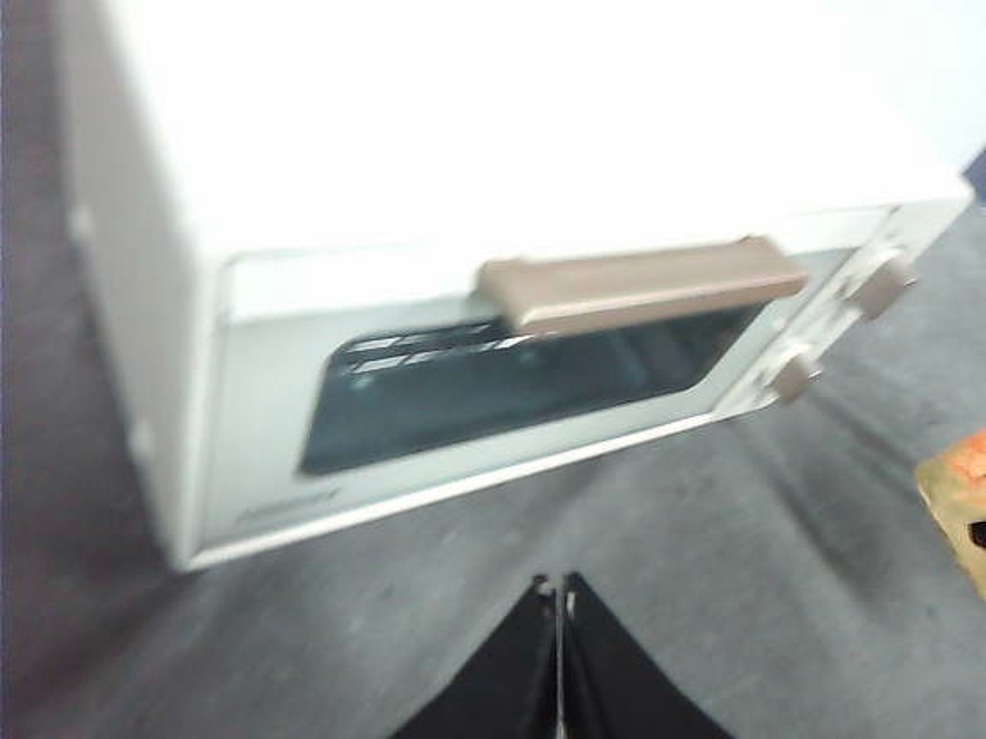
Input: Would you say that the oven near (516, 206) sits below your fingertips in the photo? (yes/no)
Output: No
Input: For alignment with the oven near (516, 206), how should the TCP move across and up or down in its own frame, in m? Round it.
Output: 0.01 metres to the left and 0.05 metres up
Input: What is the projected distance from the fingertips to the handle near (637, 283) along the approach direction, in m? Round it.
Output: Approx. 0.15 metres
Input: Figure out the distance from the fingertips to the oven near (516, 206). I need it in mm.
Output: Approx. 149 millimetres
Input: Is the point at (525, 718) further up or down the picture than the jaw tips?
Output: Down
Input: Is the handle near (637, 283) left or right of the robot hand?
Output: Right
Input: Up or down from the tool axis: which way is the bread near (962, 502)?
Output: Down
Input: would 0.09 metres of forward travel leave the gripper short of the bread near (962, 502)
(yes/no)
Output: Yes
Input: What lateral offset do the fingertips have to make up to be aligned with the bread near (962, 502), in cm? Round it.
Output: 19 centimetres to the right
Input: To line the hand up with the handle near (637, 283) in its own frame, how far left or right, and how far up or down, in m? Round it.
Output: 0.02 metres to the right and 0.02 metres up
